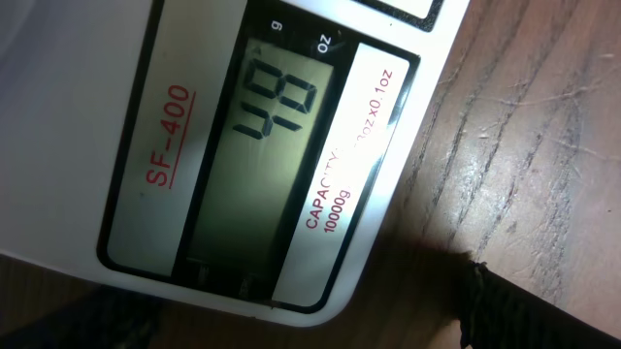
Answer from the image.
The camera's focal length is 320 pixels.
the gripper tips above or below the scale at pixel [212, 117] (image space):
below
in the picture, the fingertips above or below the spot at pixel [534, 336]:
above
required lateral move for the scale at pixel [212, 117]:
left
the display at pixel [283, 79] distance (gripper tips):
0.061 m
